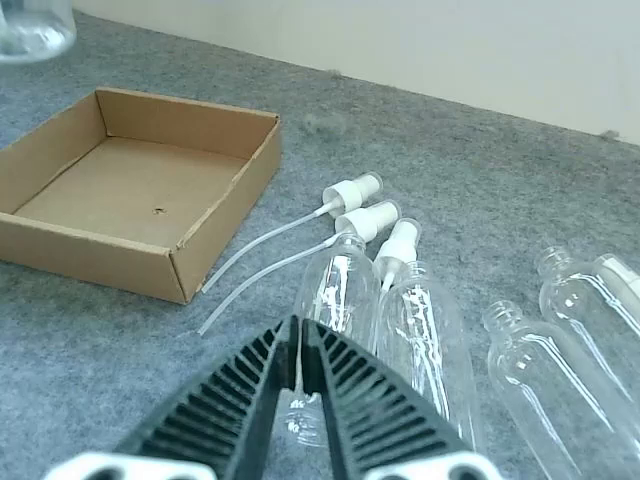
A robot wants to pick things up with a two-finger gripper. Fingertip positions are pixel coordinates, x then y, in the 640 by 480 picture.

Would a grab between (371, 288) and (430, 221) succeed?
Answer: Yes

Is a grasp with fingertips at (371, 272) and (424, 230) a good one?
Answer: Yes

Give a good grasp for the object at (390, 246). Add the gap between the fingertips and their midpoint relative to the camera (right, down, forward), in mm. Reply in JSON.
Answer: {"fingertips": [[372, 275], [429, 232]], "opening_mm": 56, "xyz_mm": [44, 8, 277]}

